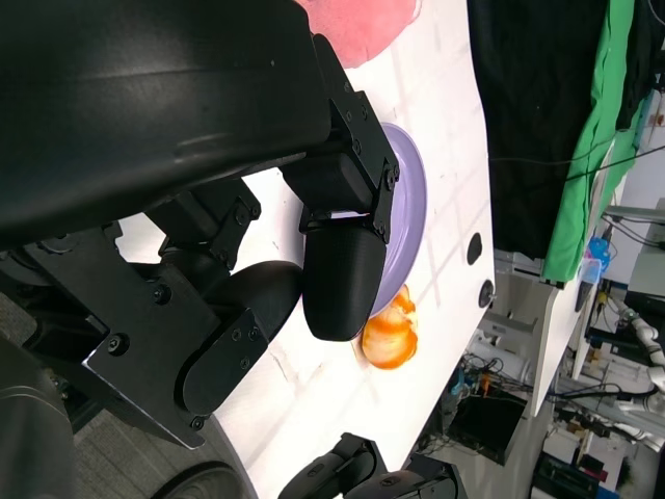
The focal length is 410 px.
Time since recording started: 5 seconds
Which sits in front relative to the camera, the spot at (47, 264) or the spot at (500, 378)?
the spot at (47, 264)
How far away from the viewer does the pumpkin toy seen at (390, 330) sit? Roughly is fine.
45 cm
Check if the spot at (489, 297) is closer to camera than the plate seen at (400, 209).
no
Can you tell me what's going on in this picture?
A black robotic gripper is over a white table with a purple dish and a shiny orange and white object, in what looks like a cluttered lab or workshop.
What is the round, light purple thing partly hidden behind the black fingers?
It looks like a plate or shallow dish.
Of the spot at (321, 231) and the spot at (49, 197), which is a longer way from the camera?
the spot at (321, 231)
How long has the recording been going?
5 seconds
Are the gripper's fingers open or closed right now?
The fingers look closed or nearly closed, with their tips close together.
